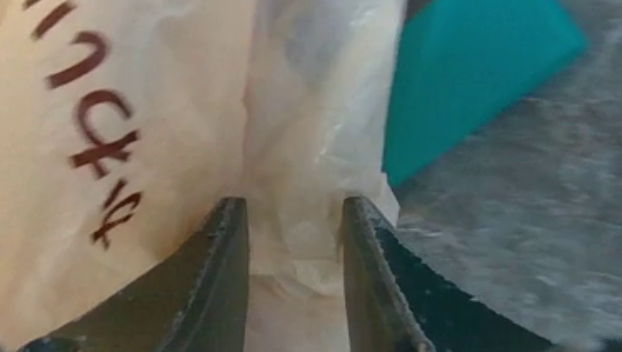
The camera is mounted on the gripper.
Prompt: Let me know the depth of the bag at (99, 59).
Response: 11.7 centimetres.

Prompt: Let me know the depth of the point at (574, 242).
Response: Around 14.9 centimetres.

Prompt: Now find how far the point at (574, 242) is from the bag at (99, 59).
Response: Looks like 10.0 centimetres.

